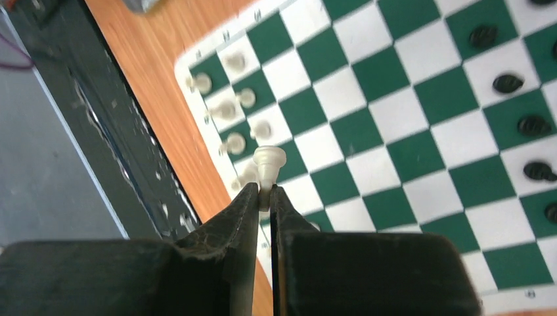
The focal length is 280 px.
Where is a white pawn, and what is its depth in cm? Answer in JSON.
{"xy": [232, 146], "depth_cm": 29.1}
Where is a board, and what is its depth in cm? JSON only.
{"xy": [368, 76], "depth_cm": 23.6}
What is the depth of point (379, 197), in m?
0.25
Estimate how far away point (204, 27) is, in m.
0.28
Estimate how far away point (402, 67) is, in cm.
22.6
